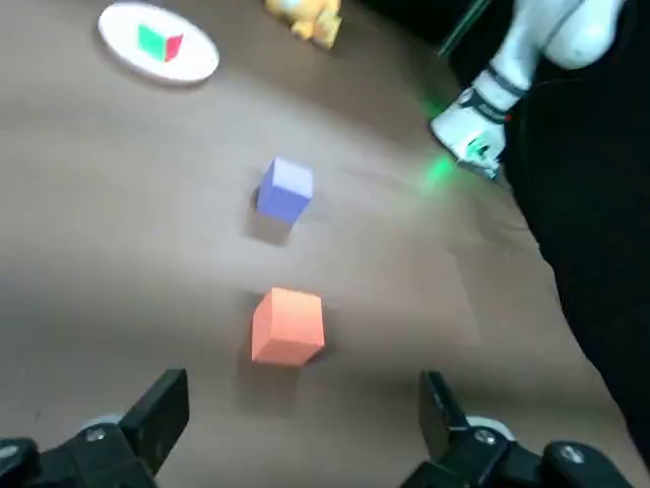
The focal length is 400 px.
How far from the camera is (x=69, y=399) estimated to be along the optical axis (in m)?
0.337

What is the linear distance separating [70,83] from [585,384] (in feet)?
3.219

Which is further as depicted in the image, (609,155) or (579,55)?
(609,155)

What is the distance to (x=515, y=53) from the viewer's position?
0.875 metres

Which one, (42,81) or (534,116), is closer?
(42,81)

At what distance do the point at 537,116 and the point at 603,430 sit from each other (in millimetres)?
765

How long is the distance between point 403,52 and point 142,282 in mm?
1207

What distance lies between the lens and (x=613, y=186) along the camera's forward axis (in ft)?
2.722

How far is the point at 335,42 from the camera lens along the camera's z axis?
1076 millimetres

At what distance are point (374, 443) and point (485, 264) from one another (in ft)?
1.566

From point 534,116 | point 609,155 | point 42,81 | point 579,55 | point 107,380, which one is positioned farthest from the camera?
point 534,116

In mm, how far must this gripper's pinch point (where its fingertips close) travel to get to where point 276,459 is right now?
287

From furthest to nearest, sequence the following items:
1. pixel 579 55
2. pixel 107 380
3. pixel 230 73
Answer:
pixel 579 55 > pixel 230 73 > pixel 107 380

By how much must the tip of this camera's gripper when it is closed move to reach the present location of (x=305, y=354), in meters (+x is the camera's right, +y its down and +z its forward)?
(-0.016, 0.066, 0.282)

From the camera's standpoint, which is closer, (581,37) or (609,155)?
(581,37)

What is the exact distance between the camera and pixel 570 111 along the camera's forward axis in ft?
3.133

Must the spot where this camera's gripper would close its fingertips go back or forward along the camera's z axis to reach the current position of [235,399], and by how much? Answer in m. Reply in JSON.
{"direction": "forward", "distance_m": 0.250}

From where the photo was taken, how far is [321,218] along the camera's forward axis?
2.082 feet

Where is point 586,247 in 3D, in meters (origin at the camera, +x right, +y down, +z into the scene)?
(0.568, -0.004, 0.855)

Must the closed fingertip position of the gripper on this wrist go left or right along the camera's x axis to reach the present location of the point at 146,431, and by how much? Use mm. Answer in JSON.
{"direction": "left", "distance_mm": 42}

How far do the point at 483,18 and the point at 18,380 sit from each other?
5.369 feet

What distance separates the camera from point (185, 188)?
531mm

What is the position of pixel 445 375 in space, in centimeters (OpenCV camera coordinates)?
(17.2, 18.3, 57.0)

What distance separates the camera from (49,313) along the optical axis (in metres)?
0.367

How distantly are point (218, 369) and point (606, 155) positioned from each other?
3.002ft

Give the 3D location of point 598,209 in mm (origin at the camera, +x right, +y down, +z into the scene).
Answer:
(590, -86, 847)

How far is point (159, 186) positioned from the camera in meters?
0.513
